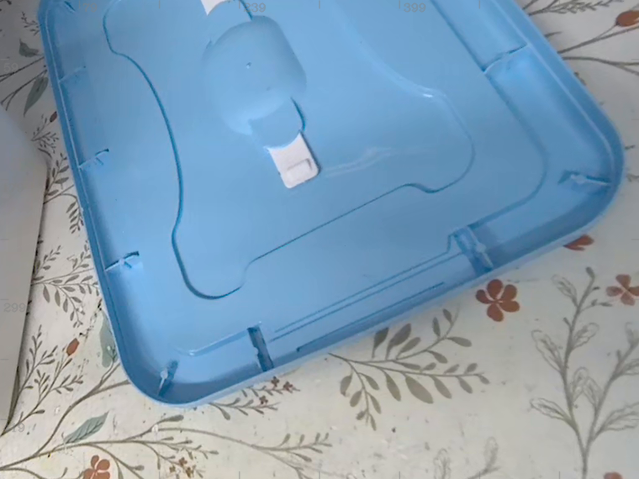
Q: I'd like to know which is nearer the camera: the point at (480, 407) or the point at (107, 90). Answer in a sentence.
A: It's the point at (480, 407).
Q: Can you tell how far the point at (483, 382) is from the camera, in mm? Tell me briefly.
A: 266 millimeters from the camera.
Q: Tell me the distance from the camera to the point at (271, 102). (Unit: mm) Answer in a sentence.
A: It's about 331 millimeters away.
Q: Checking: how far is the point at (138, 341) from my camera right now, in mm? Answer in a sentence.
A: The camera is 292 millimeters from the point at (138, 341).
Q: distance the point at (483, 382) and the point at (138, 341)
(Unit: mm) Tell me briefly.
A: Estimated: 165 millimeters.
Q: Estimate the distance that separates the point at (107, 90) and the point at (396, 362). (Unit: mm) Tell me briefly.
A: Around 245 millimeters.
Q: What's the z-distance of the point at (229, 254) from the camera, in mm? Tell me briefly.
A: 302 millimeters from the camera.
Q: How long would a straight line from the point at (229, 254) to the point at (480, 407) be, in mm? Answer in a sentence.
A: I get 133 millimeters.
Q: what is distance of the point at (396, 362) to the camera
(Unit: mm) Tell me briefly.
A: Roughly 274 millimeters.
